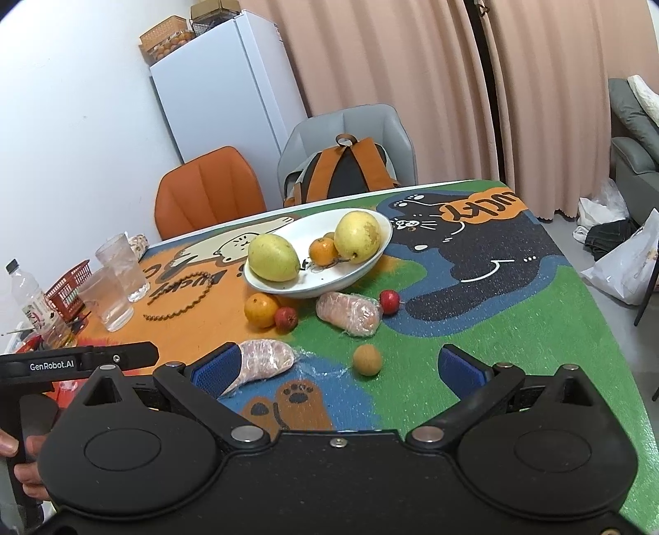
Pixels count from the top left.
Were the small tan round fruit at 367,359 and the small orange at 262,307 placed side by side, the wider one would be the small orange.
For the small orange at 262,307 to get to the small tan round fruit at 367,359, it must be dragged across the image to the right.
